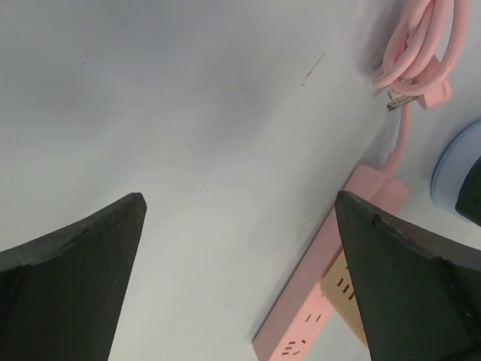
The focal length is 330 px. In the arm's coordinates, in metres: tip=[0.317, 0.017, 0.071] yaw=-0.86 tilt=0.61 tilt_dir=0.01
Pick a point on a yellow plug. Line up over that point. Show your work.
Yellow plug: at (336, 286)
Where the gripper would land: (197, 150)
Error right in the picture ~ 0.088 m
Error up in the picture ~ -0.110 m
Picture right, in the arm's axes = (cos(yaw), sin(yaw)) = (cos(-0.86), sin(-0.86)) = (0.652, -0.758)
Picture up, in the arm's axes = (-sin(yaw), cos(yaw)) = (0.758, 0.652)
Move = error right * picture right + error up * picture up = 0.088 * (0.652, -0.758) + (-0.110) * (0.758, 0.652) = (-0.026, -0.138) m
Goal = tip + move = (0.317, 0.017) + (-0.026, -0.138) = (0.291, -0.121) m
Distance to move = sqrt((-0.026)**2 + (-0.138)**2) = 0.140 m
Lined up before moving (within 0.02 m)? 0.140 >= 0.02, so no
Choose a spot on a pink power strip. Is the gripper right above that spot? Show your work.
Pink power strip: at (299, 316)
Where the gripper would land: (197, 150)
Error right in the picture ~ 0.073 m
Error up in the picture ~ -0.155 m
Picture right, in the arm's axes = (cos(yaw), sin(yaw)) = (cos(-0.86), sin(-0.86)) = (0.652, -0.758)
Picture up, in the arm's axes = (-sin(yaw), cos(yaw)) = (0.758, 0.652)
Move = error right * picture right + error up * picture up = 0.073 * (0.652, -0.758) + (-0.155) * (0.758, 0.652) = (-0.070, -0.156) m
Goal = tip + move = (0.317, 0.017) + (-0.070, -0.156) = (0.247, -0.139) m
Distance to move = sqrt((-0.070)**2 + (-0.156)**2) = 0.171 m
Lined up (within 0.02 m)? 0.171 >= 0.02, so no
